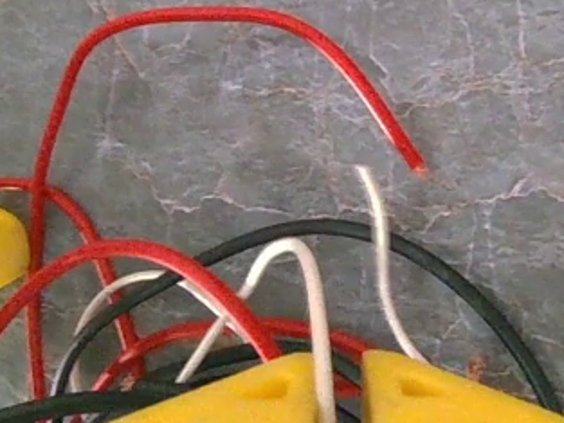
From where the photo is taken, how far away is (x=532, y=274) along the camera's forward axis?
12.9 centimetres

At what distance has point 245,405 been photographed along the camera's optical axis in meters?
0.079

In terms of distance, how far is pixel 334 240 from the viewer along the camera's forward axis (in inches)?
5.89

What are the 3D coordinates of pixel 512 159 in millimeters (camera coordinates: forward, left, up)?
(131, -44, 10)

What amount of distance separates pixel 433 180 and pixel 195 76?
64 mm

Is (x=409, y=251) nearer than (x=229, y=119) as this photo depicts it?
Yes

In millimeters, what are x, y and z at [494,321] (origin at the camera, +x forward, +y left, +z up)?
(130, -39, -20)

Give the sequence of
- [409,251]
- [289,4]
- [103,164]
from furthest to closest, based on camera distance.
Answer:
[103,164]
[289,4]
[409,251]

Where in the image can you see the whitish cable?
[318,324]

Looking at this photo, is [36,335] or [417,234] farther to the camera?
[36,335]

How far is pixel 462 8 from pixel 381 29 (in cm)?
1.8

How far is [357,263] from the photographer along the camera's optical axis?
0.147 m

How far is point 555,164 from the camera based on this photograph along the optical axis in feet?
0.416

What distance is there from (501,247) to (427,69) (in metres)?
0.038

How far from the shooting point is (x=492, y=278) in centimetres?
13.3

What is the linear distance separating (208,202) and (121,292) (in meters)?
0.031

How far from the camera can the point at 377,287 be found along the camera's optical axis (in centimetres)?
14.5

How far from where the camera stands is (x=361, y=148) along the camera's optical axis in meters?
0.146
